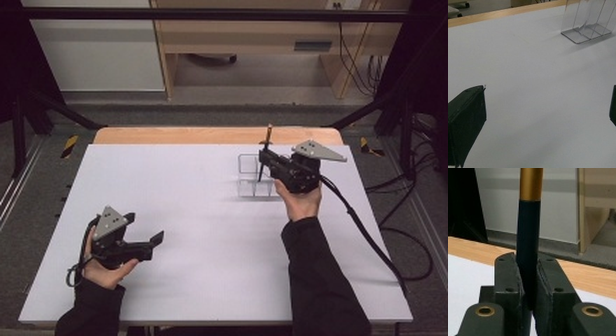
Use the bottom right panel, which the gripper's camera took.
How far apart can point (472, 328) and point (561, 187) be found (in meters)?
1.419

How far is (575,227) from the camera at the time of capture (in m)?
1.494

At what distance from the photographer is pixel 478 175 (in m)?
1.625

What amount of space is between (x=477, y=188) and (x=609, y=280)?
3.806ft

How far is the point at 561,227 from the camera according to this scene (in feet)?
5.039

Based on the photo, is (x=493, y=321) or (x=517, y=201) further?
(x=517, y=201)

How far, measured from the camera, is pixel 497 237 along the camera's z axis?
1.789 m

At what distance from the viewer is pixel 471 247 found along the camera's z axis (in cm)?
58.5

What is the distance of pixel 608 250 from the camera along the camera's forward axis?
155.1 centimetres

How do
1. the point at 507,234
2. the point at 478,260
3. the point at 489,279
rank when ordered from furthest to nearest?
the point at 507,234, the point at 478,260, the point at 489,279

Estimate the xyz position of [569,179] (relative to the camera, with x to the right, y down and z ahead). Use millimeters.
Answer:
(199, -400, 1374)

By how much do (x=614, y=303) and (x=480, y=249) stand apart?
0.333m

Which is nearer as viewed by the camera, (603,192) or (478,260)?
(478,260)

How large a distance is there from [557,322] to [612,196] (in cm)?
135.8

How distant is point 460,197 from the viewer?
4.674ft

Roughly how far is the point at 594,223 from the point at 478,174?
0.845 metres

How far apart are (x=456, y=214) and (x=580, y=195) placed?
74.2cm

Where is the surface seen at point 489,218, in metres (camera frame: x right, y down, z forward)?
(-0.321, -0.251, 1.772)

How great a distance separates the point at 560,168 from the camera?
1367mm

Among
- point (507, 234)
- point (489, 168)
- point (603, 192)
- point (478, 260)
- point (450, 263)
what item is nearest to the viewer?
point (450, 263)

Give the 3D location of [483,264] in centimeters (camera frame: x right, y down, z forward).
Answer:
(-9.8, 2.6, 47.7)

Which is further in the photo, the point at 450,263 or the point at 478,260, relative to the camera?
the point at 478,260

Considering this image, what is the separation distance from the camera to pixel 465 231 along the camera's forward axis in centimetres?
150.7
